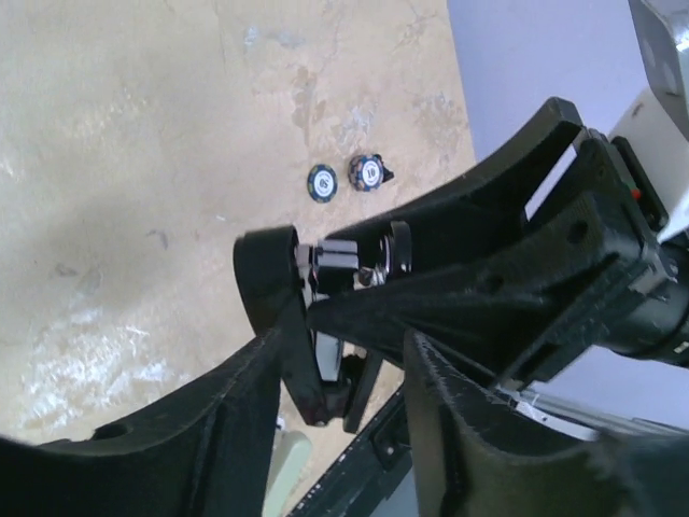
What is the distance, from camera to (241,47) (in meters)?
0.406

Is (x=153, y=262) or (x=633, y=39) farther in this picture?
(x=633, y=39)

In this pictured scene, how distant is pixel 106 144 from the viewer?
1.115 feet

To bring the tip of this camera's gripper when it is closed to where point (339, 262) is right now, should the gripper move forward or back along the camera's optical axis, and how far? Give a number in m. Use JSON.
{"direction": "forward", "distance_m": 0.042}

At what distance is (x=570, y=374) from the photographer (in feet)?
2.694

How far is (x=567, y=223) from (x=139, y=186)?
12.47 inches

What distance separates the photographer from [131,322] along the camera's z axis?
14.38 inches

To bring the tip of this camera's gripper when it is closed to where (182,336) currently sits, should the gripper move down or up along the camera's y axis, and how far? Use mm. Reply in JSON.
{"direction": "down", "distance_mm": 40}

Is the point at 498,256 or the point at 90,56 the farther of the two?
the point at 90,56

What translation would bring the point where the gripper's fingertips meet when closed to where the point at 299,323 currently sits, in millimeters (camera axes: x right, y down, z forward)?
(-19, 3, 57)

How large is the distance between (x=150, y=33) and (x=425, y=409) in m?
0.362

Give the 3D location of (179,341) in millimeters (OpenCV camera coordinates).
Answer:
(-138, 70, 395)

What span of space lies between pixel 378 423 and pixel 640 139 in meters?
0.507

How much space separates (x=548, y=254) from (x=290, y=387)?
0.153 m

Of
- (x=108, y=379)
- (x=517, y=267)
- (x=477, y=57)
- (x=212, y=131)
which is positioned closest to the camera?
(x=517, y=267)

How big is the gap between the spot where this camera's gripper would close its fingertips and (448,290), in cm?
4.3

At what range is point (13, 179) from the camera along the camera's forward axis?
30.4cm

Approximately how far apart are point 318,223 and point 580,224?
368mm

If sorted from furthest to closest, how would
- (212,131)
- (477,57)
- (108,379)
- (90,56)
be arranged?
(477,57)
(212,131)
(108,379)
(90,56)

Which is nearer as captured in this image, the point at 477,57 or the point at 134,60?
the point at 134,60

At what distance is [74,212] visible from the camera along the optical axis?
1.084 feet

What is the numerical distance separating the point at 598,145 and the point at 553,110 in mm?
25

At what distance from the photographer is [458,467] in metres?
0.066

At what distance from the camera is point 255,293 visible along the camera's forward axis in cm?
19.0

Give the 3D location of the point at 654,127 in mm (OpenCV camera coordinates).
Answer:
(108, -46, 155)

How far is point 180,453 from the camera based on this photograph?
0.063 m

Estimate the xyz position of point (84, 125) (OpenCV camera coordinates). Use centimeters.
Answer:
(-18.0, -9.2, 32.8)
